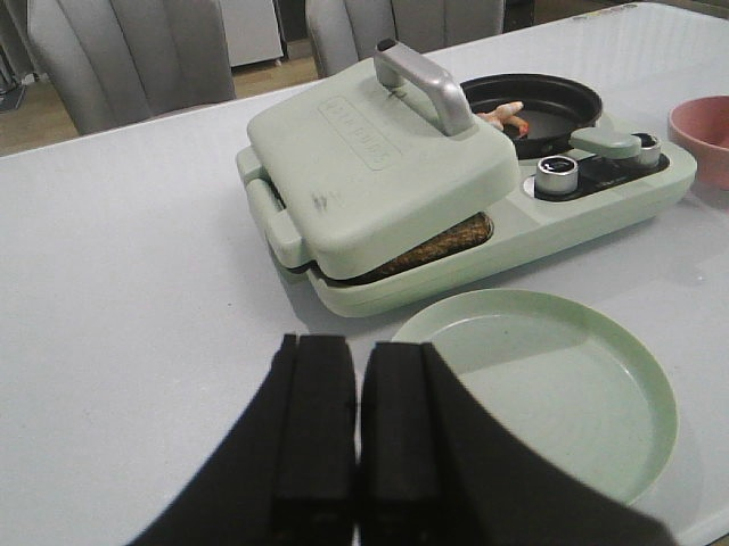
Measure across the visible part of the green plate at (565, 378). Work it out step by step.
Real span ≈ 17.0 cm
Opposite edges: (459, 295), (667, 458)
Apparent span = √((667 - 459)² + (458 - 295)²) = 264 px
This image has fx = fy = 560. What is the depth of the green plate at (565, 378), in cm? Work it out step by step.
Distance from the camera = focal length × real span / apparent span = 560 × 17.0 / 264 = 36.1 cm
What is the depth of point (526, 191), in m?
0.47
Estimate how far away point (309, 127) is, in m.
0.50
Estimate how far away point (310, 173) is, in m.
0.45
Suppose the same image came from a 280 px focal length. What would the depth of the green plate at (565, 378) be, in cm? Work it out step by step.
Distance from the camera = focal length × real span / apparent span = 280 × 17.0 / 264 = 18.0 cm
